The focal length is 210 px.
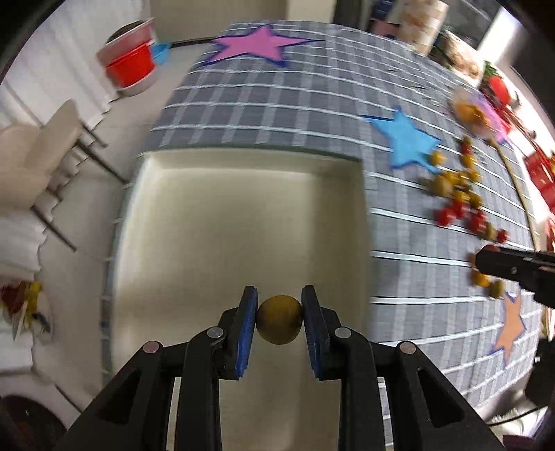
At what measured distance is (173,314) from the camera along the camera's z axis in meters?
0.159

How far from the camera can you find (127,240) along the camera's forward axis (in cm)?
15.3

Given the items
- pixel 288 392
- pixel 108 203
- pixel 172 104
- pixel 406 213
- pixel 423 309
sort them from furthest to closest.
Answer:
pixel 108 203
pixel 172 104
pixel 406 213
pixel 423 309
pixel 288 392

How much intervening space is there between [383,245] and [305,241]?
0.076m

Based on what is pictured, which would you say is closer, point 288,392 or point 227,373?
point 227,373

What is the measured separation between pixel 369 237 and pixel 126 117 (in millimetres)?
1468

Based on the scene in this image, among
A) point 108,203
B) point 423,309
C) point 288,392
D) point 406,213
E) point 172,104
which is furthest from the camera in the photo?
point 108,203

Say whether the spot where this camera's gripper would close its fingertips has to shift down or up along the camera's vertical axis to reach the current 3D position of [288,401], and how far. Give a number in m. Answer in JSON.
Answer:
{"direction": "down", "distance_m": 0.107}

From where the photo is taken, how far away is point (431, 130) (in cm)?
23.3

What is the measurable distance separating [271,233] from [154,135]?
0.653ft

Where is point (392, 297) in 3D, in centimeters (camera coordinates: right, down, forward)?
(10.5, 5.7, 17.3)

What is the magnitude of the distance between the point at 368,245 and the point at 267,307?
0.324 ft

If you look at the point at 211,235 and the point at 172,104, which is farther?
the point at 172,104

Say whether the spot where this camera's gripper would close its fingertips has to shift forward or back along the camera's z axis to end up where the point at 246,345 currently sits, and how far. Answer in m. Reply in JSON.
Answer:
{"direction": "back", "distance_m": 0.058}

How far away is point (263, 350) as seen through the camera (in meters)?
0.155

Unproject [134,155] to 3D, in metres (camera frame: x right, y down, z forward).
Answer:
(-0.726, -0.404, 0.837)

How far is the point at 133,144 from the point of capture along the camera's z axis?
33.66 inches

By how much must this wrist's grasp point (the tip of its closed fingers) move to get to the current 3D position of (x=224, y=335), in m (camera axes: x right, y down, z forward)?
(-0.020, 0.002, -0.059)

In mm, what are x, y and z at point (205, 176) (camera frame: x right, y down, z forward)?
(-73, -59, 197)

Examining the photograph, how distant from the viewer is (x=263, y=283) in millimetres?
171

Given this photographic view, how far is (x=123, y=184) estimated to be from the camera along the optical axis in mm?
795

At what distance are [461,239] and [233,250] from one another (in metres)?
0.261

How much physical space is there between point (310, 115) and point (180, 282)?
229 mm

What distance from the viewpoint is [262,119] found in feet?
0.727

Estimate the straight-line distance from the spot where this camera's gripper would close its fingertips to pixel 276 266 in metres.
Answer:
0.046

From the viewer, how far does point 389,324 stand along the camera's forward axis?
16.6cm

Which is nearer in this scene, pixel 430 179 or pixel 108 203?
pixel 430 179
